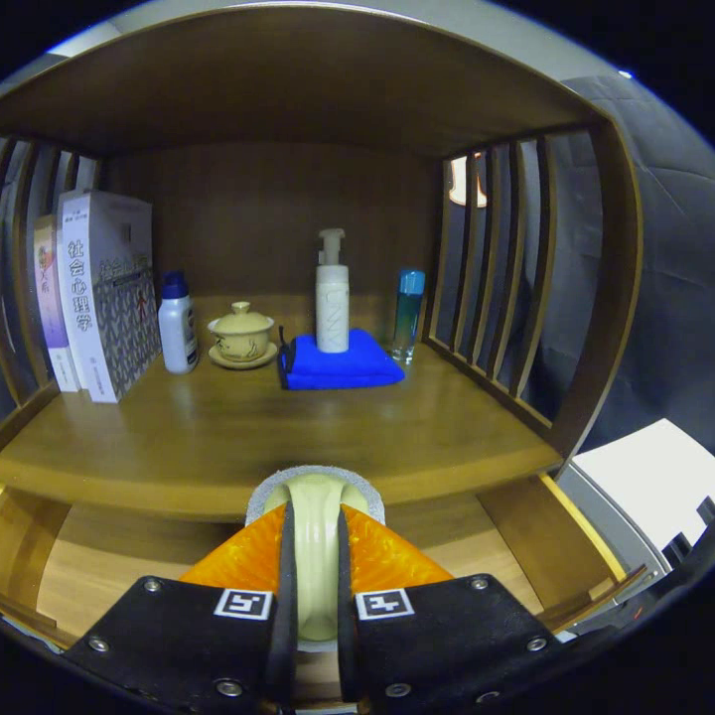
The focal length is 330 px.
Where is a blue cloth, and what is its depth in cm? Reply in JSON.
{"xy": [357, 368], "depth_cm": 36.1}
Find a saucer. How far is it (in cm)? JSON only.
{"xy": [272, 349], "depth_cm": 41.3}
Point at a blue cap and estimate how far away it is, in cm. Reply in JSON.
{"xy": [409, 276], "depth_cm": 37.9}
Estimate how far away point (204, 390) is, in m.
0.339
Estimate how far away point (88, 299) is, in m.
0.246
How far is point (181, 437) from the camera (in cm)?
26.0
